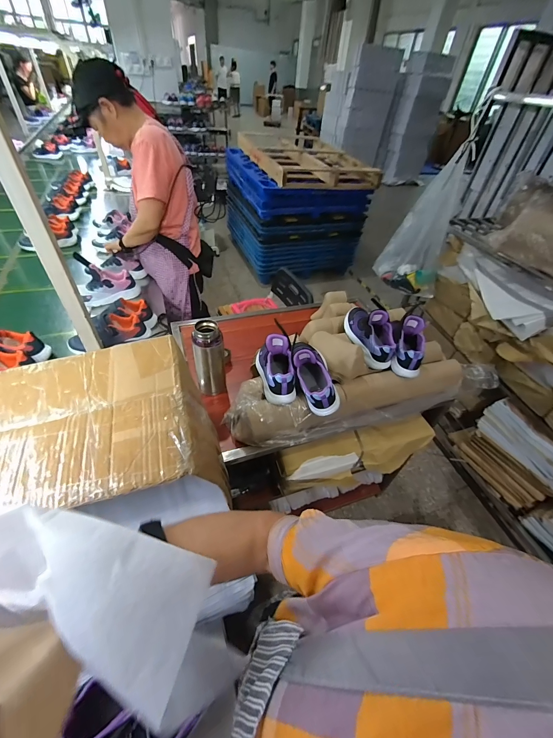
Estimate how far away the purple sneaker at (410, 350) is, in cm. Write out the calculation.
Edge pixels: (415, 314), (404, 378)
Actual size parallel to the image plane ≈ 17.0 cm
Size in the image = √((415 - 404)² + (378 - 314)²) = 65 px
Focal length ≈ 300 px
Distance = focal length · actual size / size in the image = 300 · 17.0 / 65 = 78.5 cm
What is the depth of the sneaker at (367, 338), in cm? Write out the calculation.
Edge pixels: (376, 308), (376, 370)
Actual size parallel to the image plane ≈ 17.4 cm
Size in the image = 370 - 308 = 62 px
Distance = focal length · actual size / size in the image = 300 · 17.4 / 62 = 84.2 cm
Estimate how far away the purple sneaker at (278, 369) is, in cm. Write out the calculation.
Edge pixels: (271, 334), (280, 405)
Actual size parallel to the image plane ≈ 17.3 cm
Size in the image = √((280 - 271)² + (405 - 334)²) = 72 px
Distance = focal length · actual size / size in the image = 300 · 17.3 / 72 = 72.1 cm
